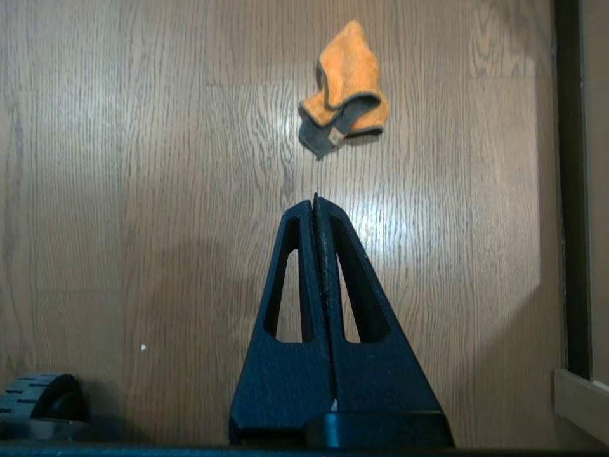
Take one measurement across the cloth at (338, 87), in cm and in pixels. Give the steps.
Actual size: about 11.4 cm
Edge pixels: (300, 103), (378, 71)
Size in pixels = sqrt((378 - 300)^2 + (103 - 71)^2) = 84 px
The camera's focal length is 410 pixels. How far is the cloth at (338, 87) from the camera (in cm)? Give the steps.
Depth = focal length * actual size / size in pixels = 410 * 11.4 / 84 = 55.6 cm
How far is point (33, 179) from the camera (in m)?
0.604
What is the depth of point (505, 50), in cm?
59.7
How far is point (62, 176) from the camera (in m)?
0.603
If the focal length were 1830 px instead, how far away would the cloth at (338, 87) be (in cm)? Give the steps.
Depth = focal length * actual size / size in pixels = 1830 * 11.4 / 84 = 248.4 cm
